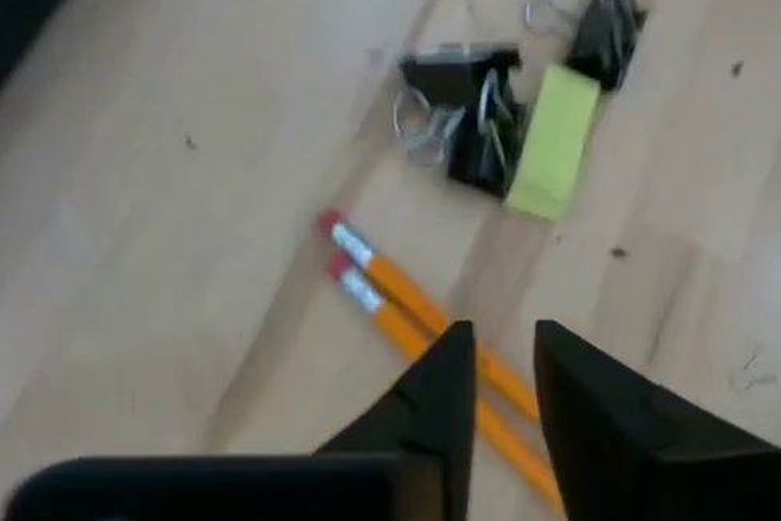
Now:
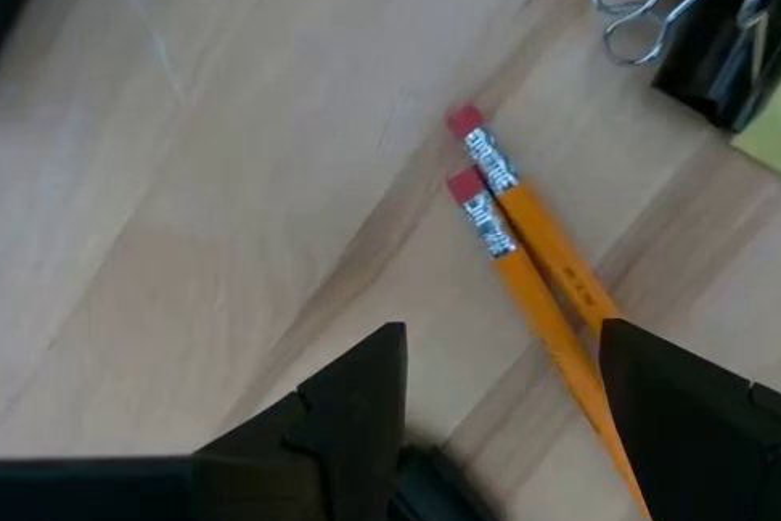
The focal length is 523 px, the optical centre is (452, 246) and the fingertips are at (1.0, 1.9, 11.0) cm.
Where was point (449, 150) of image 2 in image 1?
[322, 244]
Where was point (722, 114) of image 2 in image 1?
[493, 186]
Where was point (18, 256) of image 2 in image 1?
out of view
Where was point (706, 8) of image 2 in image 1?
[465, 128]
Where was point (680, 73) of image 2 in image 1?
[461, 167]
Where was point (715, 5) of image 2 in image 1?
[468, 125]
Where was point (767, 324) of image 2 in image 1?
[566, 314]
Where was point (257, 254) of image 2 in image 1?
[172, 366]
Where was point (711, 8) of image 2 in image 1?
[467, 128]
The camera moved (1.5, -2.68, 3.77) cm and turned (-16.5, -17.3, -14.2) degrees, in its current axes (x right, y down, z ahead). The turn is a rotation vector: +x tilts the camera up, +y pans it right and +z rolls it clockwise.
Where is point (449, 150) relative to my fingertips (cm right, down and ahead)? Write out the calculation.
Match in image 1: (322, 244)
Lens distortion: small
Without the rotation = (322, 244) rotated by (16.5, 17.3, 14.2) degrees = (503, 78)
Shift in y = 78 - 150 = -72 px
Pixels from centre = 78 - 246 = -168 px
Depth = (focal length × move down - pixels from centre × move ahead) / shift = (523 × (-2.68) - (-168) × 3.77) / (-72) = (-1401.64 - (-633.36)) / (-72) = -768.28 / (-72) = 10.7 cm
Right of the camera = (x - centre x) × depth / focal length = (449 - 452) × 10.7 / 523 = -0.1 cm
Down from the camera = (y - centre y) × depth / focal length = (150 - 246) × 10.7 / 523 = -2.0 cm
Offset = (right, down, depth) - fingertips = (-0.1, -2.0, 10.7) - (1.0, 1.9, 11.0) = (-1.1, -3.9, -0.3) cm
If I closed now, would that point be between the fingertips? no
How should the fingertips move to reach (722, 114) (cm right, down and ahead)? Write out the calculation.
Match in image 1: (493, 186)
Lens distortion: small
Without the rotation = (493, 186) rotated by (16.5, 17.3, 14.2) degrees = (708, 48)
Shift in y = 48 - 114 = -66 px
Pixels from centre = 48 - 246 = -198 px
Depth = (focal length × move down - pixels from centre × move ahead) / shift = (523 × (-2.68) - (-198) × 3.77) / (-66) = (-1401.64 - (-746.46)) / (-66) = -655.18 / (-66) = 9.9 cm
Right of the camera = (x - centre x) × depth / focal length = (722 - 452) × 9.9 / 523 = 5.1 cm
Down from the camera = (y - centre y) × depth / focal length = (114 - 246) × 9.9 / 523 = -2.5 cm
Offset = (right, down, depth) - fingertips = (5.1, -2.5, 9.9) - (1.0, 1.9, 11.0) = (4.1, -4.4, -1.1) cm
If I closed now, would that point be between the fingertips? no
